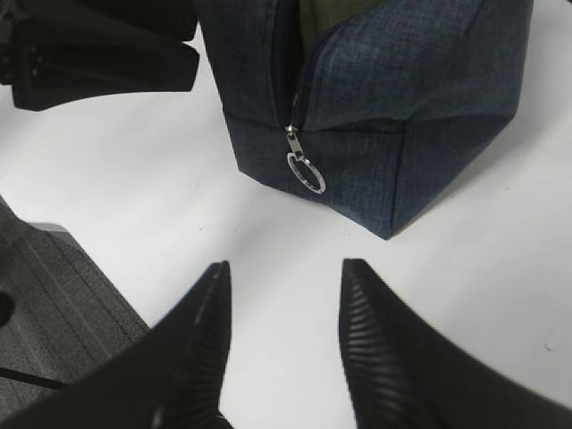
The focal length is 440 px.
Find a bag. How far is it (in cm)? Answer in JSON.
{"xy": [362, 129], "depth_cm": 21.8}
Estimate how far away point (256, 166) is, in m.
0.296
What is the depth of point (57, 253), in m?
1.435
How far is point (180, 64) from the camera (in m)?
0.184
